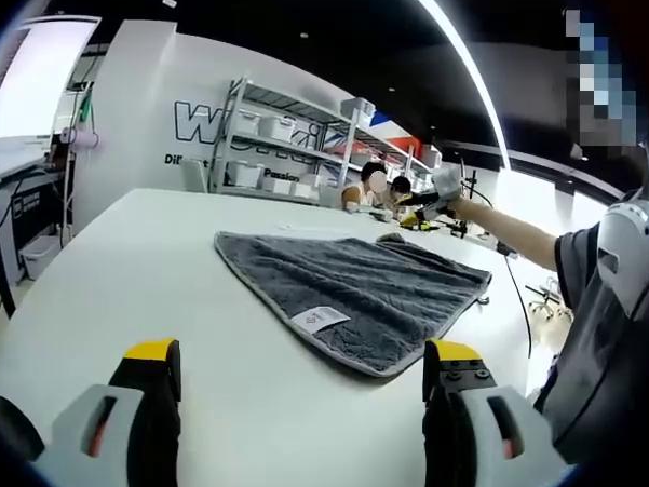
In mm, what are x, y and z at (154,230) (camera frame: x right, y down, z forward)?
(-305, -22, 329)

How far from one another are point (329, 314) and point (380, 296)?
0.304 feet

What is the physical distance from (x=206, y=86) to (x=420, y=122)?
13.117 ft

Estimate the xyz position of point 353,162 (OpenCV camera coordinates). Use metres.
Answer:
(0.449, -1.217, 3.280)

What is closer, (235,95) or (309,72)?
(235,95)

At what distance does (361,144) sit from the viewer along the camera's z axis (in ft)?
11.604

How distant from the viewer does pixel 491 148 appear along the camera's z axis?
13.446 feet

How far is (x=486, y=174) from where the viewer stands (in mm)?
4968

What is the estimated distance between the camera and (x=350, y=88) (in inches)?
119.19

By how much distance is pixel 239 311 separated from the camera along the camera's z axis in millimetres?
193

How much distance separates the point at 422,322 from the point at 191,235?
0.377 m

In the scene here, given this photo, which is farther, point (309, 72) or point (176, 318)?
point (309, 72)

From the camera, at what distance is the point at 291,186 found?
2.496 meters

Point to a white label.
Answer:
(320, 319)

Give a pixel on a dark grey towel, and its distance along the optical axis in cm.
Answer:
(352,289), 25.1 cm

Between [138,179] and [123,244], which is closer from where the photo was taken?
[123,244]

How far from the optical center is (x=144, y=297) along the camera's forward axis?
15.8cm

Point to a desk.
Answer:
(4, 162)

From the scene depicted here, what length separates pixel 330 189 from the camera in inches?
86.79

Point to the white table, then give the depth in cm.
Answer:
(123, 259), 20.2 cm

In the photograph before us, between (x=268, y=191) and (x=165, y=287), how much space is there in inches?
90.99
